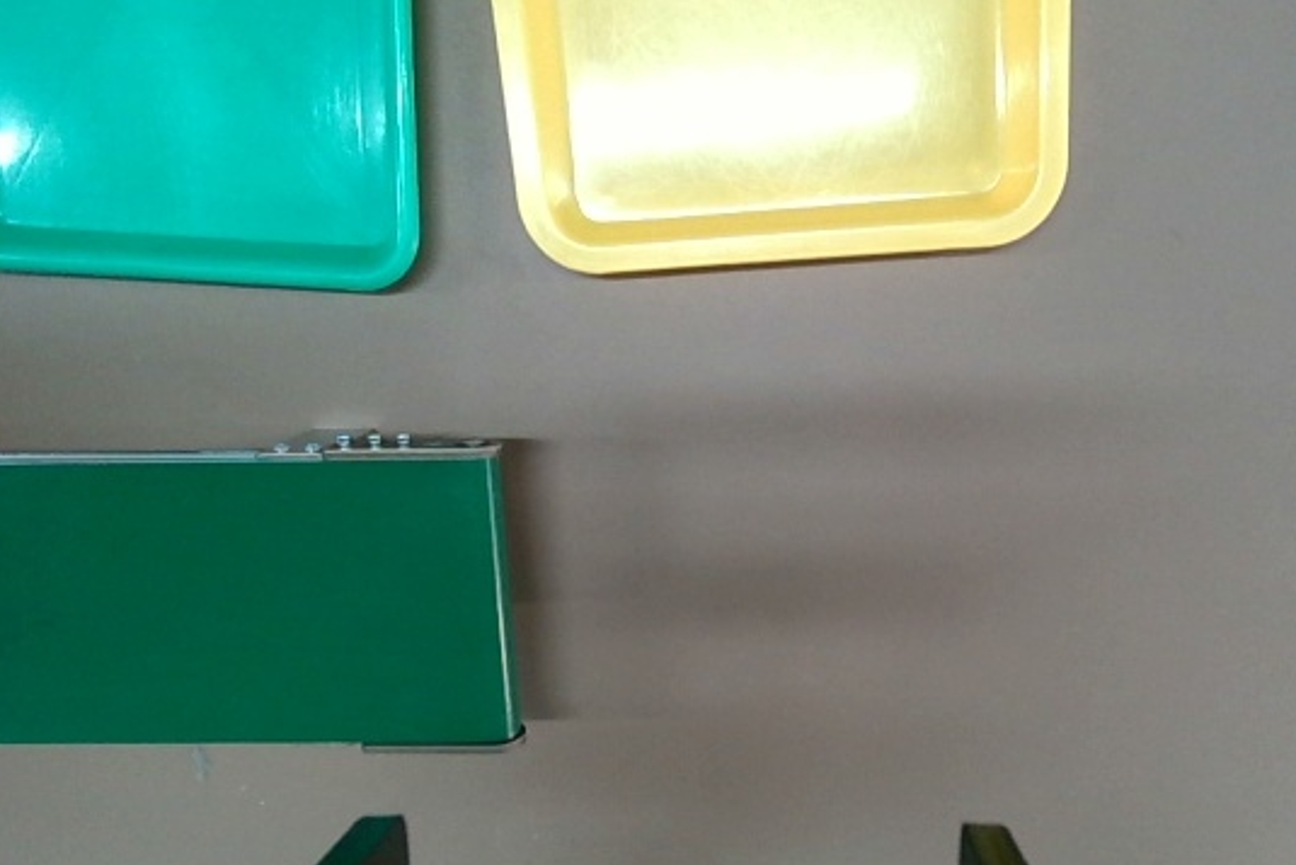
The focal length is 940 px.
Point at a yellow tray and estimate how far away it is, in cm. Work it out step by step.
Pixel: (740, 90)
Edges: (507, 96), (1067, 96)
Apparent size = 1067 - 507 = 560 px
Physical size ~ 26.3 cm
Distance from the camera = focal length * physical size / apparent size = 940 * 26.3 / 560 = 44.1 cm
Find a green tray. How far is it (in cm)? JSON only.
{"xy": [197, 83], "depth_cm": 46.2}
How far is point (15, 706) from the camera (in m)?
0.476
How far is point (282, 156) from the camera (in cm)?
47.0
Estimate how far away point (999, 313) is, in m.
0.489
